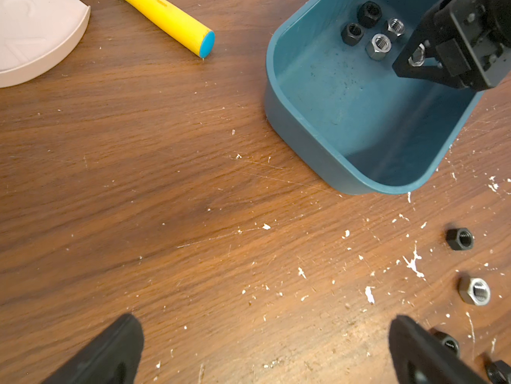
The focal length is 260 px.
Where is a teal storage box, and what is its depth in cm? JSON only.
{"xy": [372, 127], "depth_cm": 28.4}
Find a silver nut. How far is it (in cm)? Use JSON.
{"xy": [474, 290], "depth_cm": 26.2}
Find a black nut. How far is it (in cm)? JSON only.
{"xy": [369, 12], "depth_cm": 31.6}
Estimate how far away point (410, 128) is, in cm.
28.6
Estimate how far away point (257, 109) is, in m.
0.261
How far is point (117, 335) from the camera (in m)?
0.080
